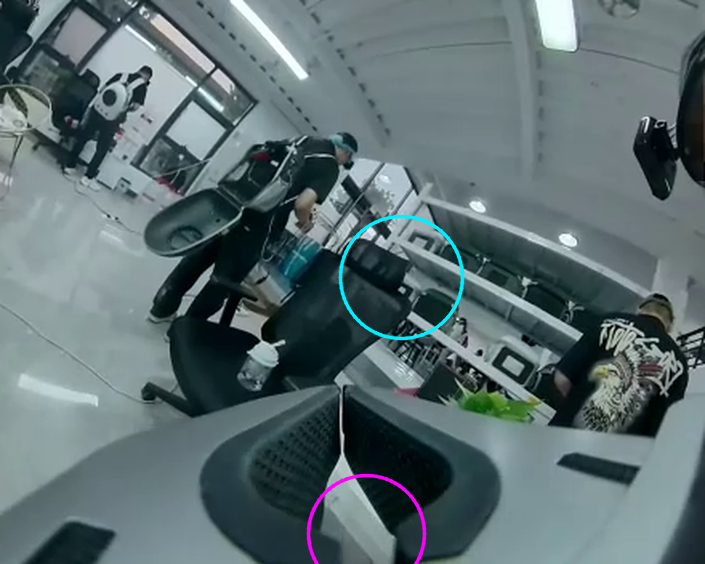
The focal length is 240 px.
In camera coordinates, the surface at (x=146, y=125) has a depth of 2.5 m.
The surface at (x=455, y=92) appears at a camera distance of 1.9 m.
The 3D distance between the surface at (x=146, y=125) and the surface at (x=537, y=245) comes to 4.9 m.
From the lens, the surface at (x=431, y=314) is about 1.8 m away.
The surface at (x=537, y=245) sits 1.5 m from the camera.
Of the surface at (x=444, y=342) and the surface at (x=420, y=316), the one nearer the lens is the surface at (x=444, y=342).
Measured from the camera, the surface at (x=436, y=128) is 2.5 m away.
